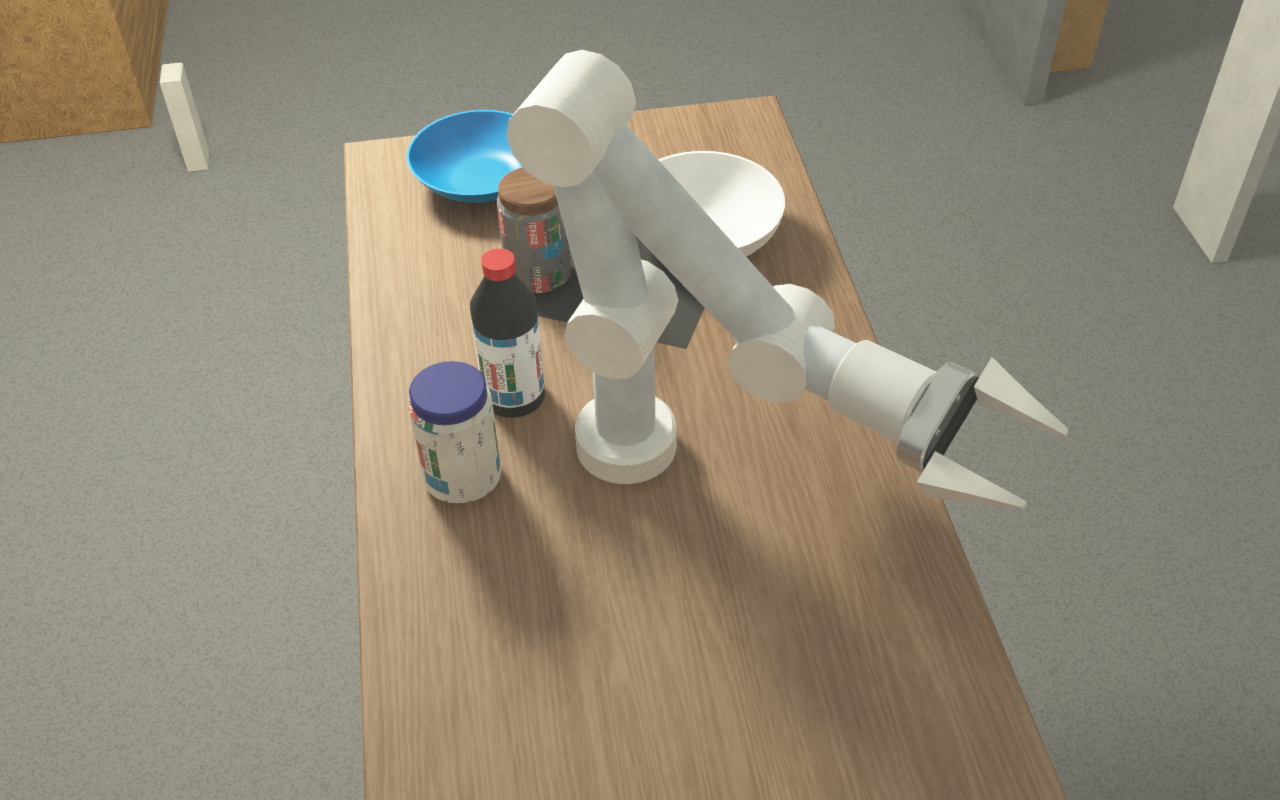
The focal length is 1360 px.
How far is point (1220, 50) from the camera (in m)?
3.35
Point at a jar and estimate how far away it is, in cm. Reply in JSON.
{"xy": [533, 231], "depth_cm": 139.9}
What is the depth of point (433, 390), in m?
1.20
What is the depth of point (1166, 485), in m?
2.41
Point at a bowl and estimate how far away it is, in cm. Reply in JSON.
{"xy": [463, 155], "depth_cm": 163.1}
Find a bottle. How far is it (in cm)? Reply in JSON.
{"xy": [507, 337], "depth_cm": 126.6}
